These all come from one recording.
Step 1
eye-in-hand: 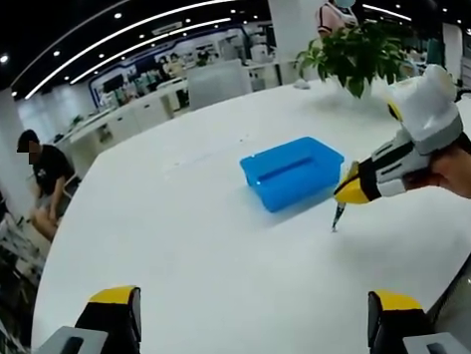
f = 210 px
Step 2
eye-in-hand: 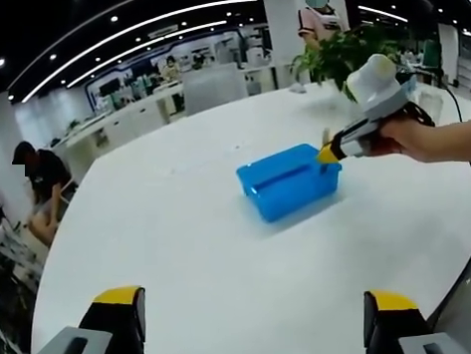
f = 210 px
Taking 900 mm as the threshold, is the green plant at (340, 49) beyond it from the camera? no
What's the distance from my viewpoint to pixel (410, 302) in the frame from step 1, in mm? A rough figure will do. 60
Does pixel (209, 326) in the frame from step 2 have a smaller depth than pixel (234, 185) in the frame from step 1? yes
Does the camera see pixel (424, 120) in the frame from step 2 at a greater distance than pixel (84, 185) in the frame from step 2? no
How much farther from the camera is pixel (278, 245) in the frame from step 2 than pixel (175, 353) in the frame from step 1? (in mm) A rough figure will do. 118
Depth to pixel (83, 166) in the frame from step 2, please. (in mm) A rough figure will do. 2661
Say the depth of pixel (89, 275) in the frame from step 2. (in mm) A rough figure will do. 336
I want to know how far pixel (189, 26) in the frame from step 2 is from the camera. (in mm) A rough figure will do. 4055
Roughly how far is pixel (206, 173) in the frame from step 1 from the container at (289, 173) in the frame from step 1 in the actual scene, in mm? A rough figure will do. 200
